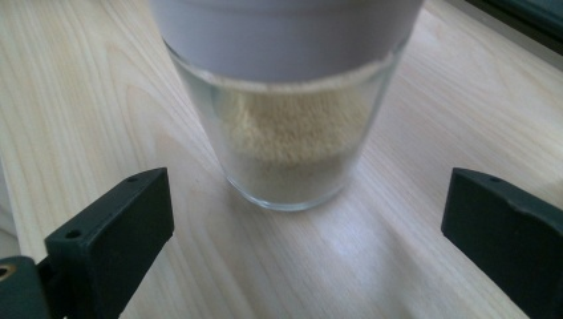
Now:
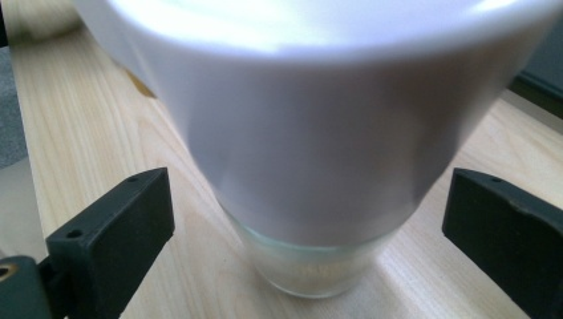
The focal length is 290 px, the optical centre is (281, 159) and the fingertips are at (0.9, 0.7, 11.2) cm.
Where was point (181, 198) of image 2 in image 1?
[152, 123]
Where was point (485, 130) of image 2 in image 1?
[473, 60]
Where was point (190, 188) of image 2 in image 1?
[163, 112]
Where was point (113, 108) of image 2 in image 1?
[79, 33]
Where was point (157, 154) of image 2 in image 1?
[127, 80]
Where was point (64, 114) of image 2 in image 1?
[24, 40]
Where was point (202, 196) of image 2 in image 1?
[175, 120]
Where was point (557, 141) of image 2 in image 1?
[547, 72]
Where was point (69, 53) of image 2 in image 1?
out of view
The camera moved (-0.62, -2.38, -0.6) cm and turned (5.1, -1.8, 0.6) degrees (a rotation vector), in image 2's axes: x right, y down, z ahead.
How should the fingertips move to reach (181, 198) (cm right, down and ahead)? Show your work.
Match in image 1: (152, 123)
Lens distortion: small
Without the rotation = (152, 123) rotated by (-5.1, 1.8, -0.6) degrees = (163, 151)
Disparity in y = 151 - 198 = -47 px
Pixels from centre = 151 - 159 = -8 px
Depth = (focal length × move down - pixels from centre × move ahead) / disparity = (290 × (-2.38) - (-8) × (-0.6)) / (-47) = (-690.2 - 4.8) / (-47) = -695 / (-47) = 14.8 cm
Right of the camera = (x - centre x) × depth / focal length = (181 - 281) × 14.8 / 290 = -5.1 cm
Down from the camera = (y - centre y) × depth / focal length = (198 - 159) × 14.8 / 290 = 2.0 cm
From the fingertips = (right, down, depth) - fingertips = (-5.1, 2.0, 14.8) - (0.9, 0.7, 11.2) = (-6.0, 1.3, 3.6) cm
Between the fingers? no
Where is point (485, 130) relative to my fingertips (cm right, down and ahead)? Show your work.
Match in image 1: (473, 60)
Lens distortion: small
Without the rotation = (473, 60) rotated by (-5.1, 1.8, -0.6) degrees = (480, 84)
Disparity in y = 84 - 130 = -46 px
Pixels from centre = 84 - 159 = -75 px
Depth = (focal length × move down - pixels from centre × move ahead) / disparity = (290 × (-2.38) - (-75) × (-0.6)) / (-46) = (-690.2 - 45) / (-46) = -735.2 / (-46) = 16.0 cm
Right of the camera = (x - centre x) × depth / focal length = (485 - 281) × 16.0 / 290 = 11.3 cm
Down from the camera = (y - centre y) × depth / focal length = (130 - 159) × 16.0 / 290 = -1.6 cm
From the fingertips = (right, down, depth) - fingertips = (11.3, -1.6, 16.0) - (0.9, 0.7, 11.2) = (10.4, -2.3, 4.8) cm
Between the fingers? no
